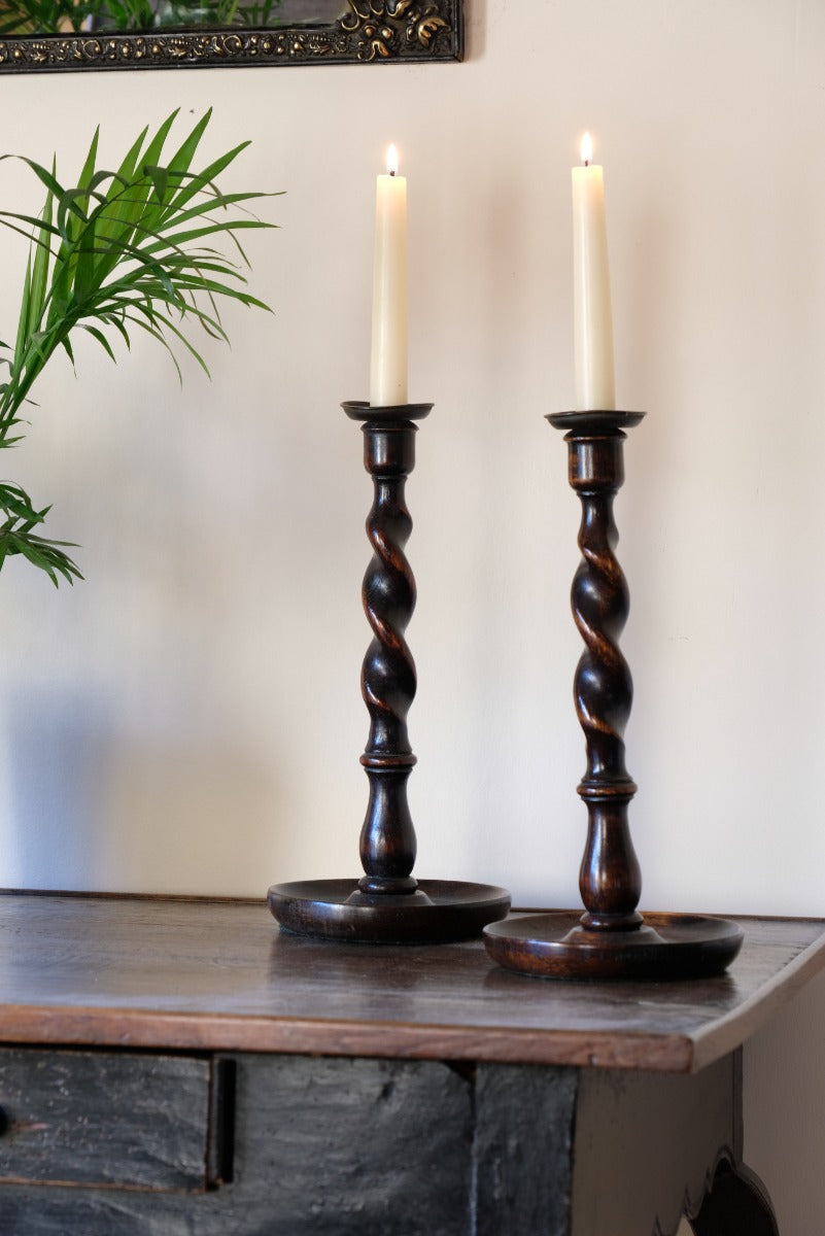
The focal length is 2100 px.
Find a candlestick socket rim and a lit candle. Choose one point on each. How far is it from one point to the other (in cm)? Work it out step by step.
Candlestick socket rim: at (594, 421), depth ≈ 116.8 cm
Lit candle: at (590, 289), depth ≈ 118.7 cm
Difference in the image plane ≈ 7.7 cm
Depth difference = 118.7 - 116.8 = 1.9 cm
Straight-line distance = √(difference in the image plane² + depth difference²) = √(7.7² + 1.9²) = 7.9 cm
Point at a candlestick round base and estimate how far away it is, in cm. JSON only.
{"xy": [615, 950], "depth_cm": 112.2}
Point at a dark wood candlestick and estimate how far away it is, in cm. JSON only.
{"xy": [608, 773], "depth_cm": 117.2}
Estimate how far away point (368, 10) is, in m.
1.494
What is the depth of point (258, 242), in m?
1.518
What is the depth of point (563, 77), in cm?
147.5
